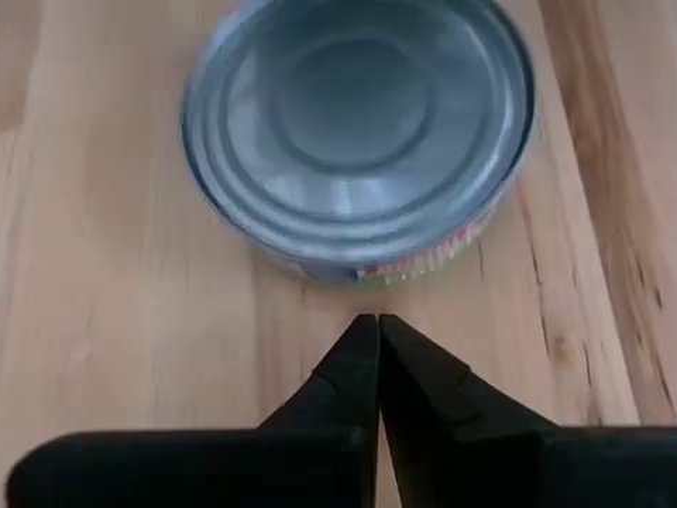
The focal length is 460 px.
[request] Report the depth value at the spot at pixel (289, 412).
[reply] 6.2 centimeters
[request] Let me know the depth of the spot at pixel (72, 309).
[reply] 13.7 centimeters
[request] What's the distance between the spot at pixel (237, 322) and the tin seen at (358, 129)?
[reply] 6.3 centimeters
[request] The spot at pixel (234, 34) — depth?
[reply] 11.5 centimeters
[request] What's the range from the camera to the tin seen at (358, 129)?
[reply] 10.7 centimeters
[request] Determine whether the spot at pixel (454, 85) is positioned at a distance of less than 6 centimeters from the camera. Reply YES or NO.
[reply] NO
